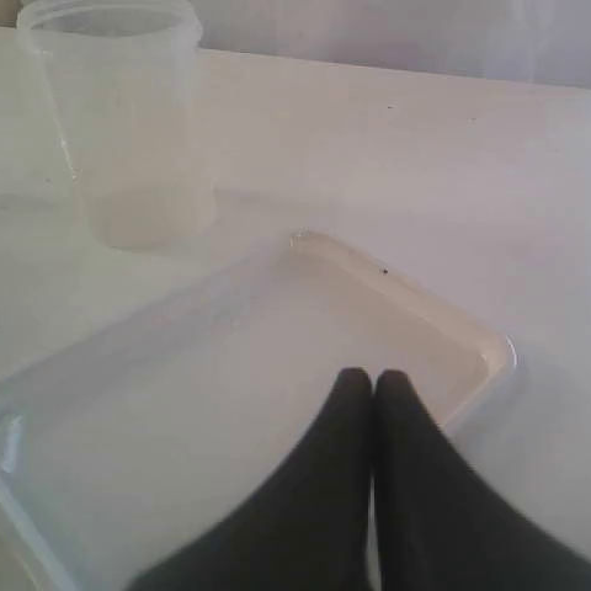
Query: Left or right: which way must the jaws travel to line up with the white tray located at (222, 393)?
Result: Should be left.
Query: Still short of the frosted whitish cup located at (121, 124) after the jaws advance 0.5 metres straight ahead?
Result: no
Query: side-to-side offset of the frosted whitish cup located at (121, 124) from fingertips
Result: About 12.9 centimetres left.
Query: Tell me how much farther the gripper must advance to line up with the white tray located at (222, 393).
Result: It's 15.2 centimetres.
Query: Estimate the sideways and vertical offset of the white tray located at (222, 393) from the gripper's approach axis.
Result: The gripper should go 6.9 centimetres left and 8.3 centimetres down.
